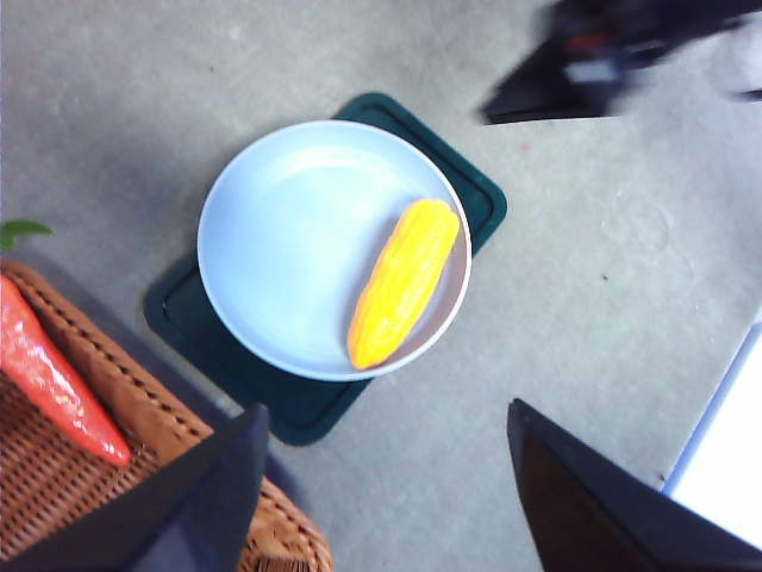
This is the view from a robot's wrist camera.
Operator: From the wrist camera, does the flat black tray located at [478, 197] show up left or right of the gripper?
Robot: Right.
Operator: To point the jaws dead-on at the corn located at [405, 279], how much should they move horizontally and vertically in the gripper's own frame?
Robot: Right: 1.0 cm and down: 6.2 cm.
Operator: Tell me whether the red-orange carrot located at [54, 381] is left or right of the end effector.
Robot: Left.
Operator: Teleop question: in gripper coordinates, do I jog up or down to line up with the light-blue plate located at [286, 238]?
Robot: Down.
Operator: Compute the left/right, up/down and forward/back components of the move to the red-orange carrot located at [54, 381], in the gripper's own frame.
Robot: Left: 20.3 cm, down: 9.8 cm and forward: 18.2 cm.
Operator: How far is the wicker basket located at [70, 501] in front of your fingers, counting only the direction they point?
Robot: About 17.4 cm.
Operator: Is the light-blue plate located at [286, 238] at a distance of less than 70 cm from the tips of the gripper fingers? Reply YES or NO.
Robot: YES.
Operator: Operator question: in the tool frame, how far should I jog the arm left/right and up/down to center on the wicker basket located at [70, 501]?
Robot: Left: 20.6 cm and down: 18.1 cm.
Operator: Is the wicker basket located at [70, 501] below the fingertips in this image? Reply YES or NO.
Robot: YES.
